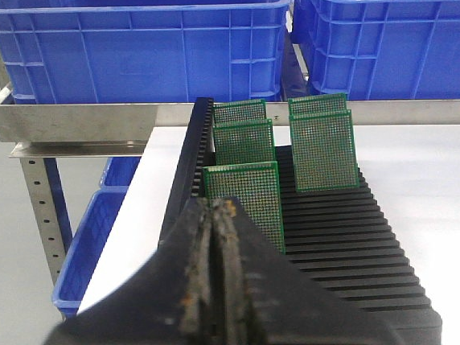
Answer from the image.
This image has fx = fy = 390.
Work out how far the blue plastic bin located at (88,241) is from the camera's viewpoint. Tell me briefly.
About 37in from the camera.

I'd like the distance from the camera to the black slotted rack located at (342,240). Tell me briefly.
Maybe 13in.

